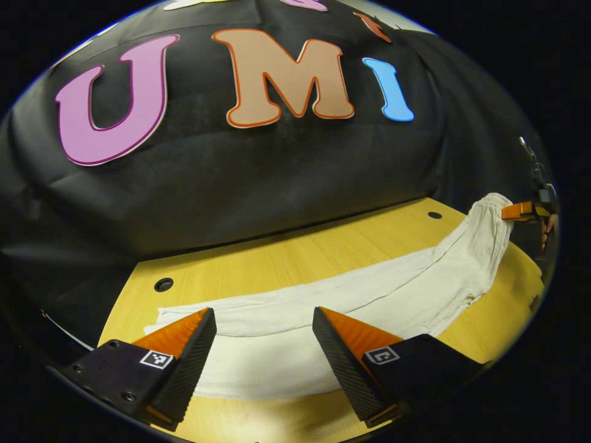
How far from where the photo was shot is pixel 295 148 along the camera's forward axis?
0.422m

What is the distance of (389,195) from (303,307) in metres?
0.516

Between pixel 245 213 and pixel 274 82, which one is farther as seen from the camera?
pixel 245 213

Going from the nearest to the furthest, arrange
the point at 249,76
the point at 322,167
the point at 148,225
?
the point at 249,76 < the point at 148,225 < the point at 322,167

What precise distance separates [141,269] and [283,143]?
54.6cm

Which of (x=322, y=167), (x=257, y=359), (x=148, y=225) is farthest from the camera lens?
(x=322, y=167)

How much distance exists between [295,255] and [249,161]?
26.7 centimetres

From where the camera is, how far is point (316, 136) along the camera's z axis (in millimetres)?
429

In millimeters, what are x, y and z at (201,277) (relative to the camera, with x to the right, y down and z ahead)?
(-216, 151, 403)

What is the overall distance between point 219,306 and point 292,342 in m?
0.161

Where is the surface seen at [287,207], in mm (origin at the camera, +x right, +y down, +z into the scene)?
(-20, -39, 493)

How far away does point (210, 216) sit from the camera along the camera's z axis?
16.45 inches

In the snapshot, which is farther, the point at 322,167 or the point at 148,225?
the point at 322,167

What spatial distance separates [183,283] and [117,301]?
0.206m

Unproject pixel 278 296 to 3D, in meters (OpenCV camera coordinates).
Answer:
(-0.027, 0.156, 0.334)

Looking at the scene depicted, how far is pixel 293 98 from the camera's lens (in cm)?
35.2

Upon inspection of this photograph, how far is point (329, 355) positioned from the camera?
9.4cm

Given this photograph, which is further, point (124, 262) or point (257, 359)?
point (124, 262)

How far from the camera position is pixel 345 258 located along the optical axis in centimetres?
43.8

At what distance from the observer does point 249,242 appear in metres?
0.535

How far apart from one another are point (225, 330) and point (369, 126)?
636 millimetres

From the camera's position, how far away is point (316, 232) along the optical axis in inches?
22.04

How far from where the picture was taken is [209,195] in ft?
1.268
